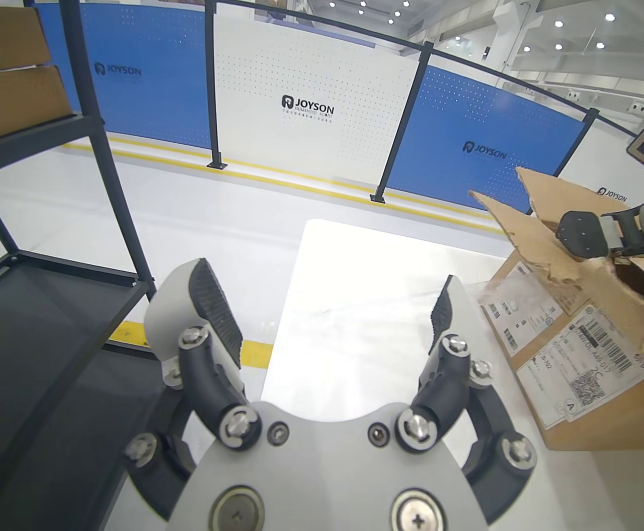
A straight line from the point at (354, 387) to the black metal rack at pixel (100, 151) would be 19.8 inches long.
The distance from the camera to the black metal rack at pixel (100, 151) is 13.8 inches.
The camera is separated from the point at (298, 70) by 66.6 inches.
The point at (497, 141) sits 76.0 inches from the camera.
The point at (281, 180) has a depth from the camera of 81.8 inches.
The point at (354, 387) has a depth from the camera of 10.2 inches.
